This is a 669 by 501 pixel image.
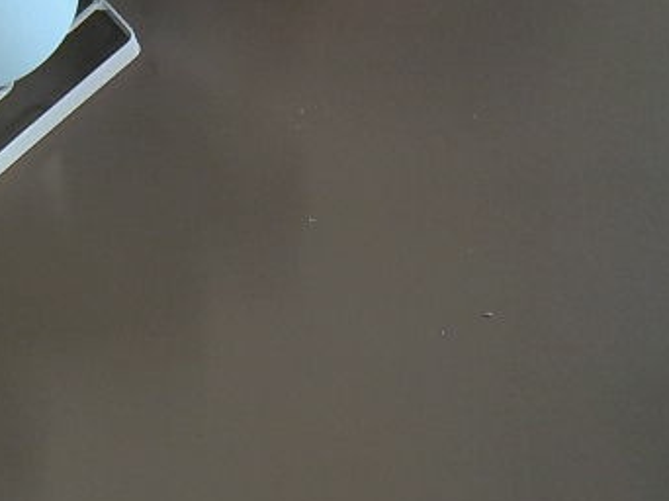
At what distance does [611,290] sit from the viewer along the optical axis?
1.346 feet

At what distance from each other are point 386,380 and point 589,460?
93 mm

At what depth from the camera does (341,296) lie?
0.408m

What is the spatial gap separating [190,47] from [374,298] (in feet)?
0.483

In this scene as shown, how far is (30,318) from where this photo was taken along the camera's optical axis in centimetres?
40.4

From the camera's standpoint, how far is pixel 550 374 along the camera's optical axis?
401 mm

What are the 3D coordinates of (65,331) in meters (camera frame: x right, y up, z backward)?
(-0.121, -0.036, -0.402)

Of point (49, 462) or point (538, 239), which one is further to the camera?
point (538, 239)

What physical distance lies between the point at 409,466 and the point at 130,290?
0.483 ft

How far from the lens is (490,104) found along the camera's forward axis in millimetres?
430

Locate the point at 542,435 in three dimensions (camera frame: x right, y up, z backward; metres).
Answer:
(0.090, -0.080, -0.395)

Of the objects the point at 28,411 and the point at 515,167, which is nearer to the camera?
the point at 28,411

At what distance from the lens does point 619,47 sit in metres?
0.437

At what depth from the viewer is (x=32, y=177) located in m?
0.419

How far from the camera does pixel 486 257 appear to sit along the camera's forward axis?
41.3 centimetres

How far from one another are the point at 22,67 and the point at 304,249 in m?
0.144

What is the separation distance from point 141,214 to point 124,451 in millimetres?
108

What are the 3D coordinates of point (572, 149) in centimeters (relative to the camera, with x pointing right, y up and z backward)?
(10.7, 4.5, -42.5)

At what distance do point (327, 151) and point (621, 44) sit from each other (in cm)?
14.3

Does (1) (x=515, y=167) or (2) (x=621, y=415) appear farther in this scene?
(1) (x=515, y=167)

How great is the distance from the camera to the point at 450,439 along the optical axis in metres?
0.394
